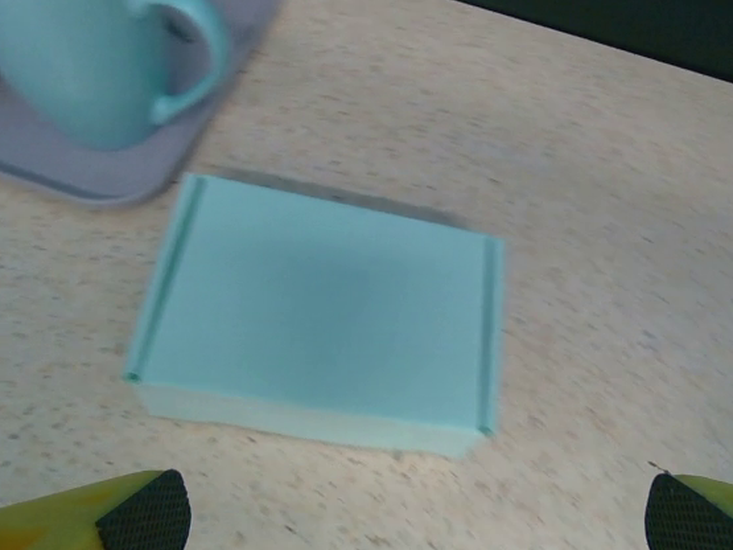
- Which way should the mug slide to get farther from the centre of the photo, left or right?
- Left
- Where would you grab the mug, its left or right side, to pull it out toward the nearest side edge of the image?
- Left
